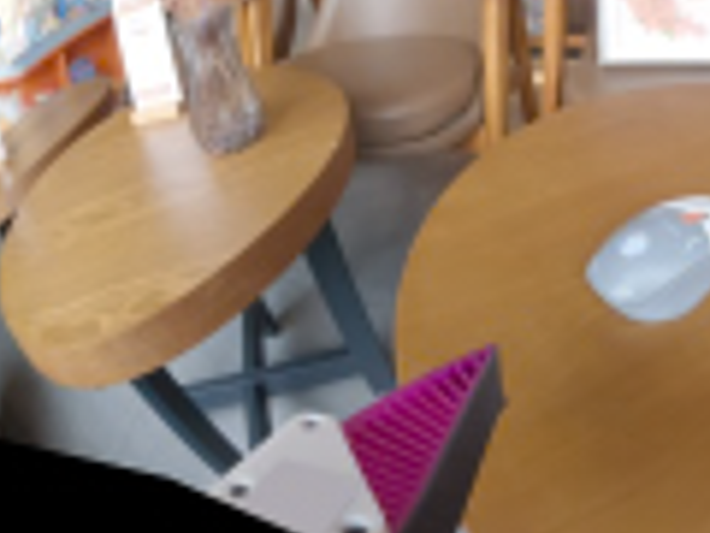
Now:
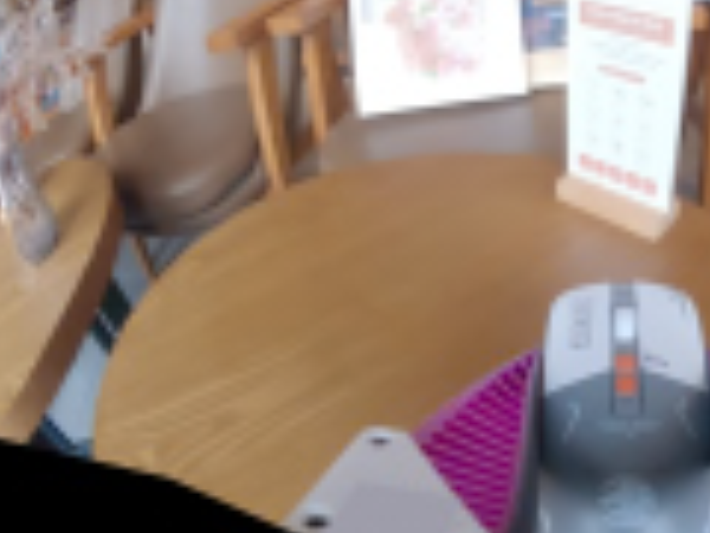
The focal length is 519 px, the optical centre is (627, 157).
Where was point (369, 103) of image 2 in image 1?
[614, 51]
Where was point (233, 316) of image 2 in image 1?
[607, 183]
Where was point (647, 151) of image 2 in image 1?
out of view
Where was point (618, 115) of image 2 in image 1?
out of view
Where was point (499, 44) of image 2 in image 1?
out of view
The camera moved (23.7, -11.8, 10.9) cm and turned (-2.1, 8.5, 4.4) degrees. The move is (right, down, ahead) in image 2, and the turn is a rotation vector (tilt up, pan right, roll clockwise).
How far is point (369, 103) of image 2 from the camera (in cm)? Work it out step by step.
Same point in image 1: (614, 51)
Lens distortion: too large to triangulate
Depth: about 74.8 cm
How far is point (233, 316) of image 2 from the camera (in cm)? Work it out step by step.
Same point in image 1: (607, 183)
Lens distortion: too large to triangulate
Depth: about 30.7 cm
